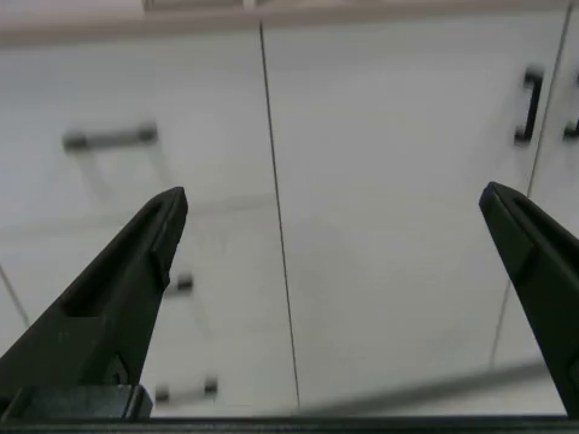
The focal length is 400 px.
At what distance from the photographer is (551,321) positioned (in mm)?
92

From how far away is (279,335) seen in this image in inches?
25.47

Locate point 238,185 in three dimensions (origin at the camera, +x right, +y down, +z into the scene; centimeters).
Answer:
(-6.7, -4.2, 52.8)

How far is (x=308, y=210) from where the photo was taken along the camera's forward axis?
55.5 cm

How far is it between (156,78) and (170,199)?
389 millimetres

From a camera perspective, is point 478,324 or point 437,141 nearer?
point 437,141

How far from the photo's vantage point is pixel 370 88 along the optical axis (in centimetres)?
49.6

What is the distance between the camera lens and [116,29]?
1.412ft

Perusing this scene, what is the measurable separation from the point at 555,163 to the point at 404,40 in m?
0.312

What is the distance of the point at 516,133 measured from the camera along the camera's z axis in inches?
21.49

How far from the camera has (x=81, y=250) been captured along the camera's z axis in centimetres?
54.4

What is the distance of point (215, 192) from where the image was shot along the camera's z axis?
0.528 metres

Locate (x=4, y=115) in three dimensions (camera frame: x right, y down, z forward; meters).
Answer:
(-0.322, -0.115, 0.463)

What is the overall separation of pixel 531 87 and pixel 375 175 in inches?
9.37

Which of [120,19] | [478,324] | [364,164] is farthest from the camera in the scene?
[478,324]

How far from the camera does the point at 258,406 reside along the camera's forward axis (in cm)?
71.1

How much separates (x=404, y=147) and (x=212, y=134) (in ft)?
0.836

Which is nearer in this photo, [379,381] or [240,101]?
[240,101]

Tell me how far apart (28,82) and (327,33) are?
33.9 cm

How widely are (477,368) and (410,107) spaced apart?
0.543 metres

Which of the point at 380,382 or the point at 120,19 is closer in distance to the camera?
the point at 120,19

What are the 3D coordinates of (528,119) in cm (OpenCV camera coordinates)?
(32.6, -13.2, 52.4)

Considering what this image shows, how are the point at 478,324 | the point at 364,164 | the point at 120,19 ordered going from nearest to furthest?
the point at 120,19, the point at 364,164, the point at 478,324
